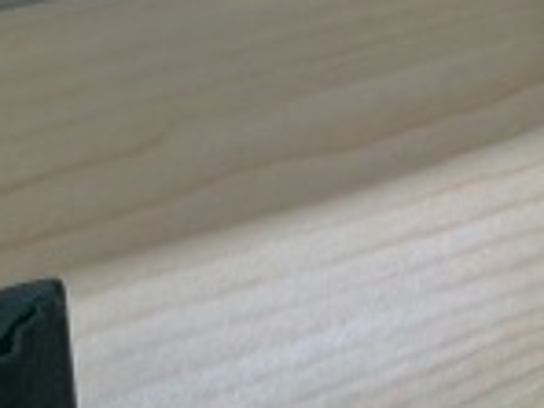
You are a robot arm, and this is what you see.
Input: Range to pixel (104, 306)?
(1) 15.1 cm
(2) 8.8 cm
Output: (1)
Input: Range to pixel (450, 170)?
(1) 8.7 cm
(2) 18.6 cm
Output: (2)
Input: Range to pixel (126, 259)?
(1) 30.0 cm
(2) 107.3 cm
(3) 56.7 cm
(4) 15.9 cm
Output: (4)
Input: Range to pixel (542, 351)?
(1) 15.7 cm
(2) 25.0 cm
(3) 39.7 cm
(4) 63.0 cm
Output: (1)
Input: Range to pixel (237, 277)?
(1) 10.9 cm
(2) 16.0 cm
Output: (2)
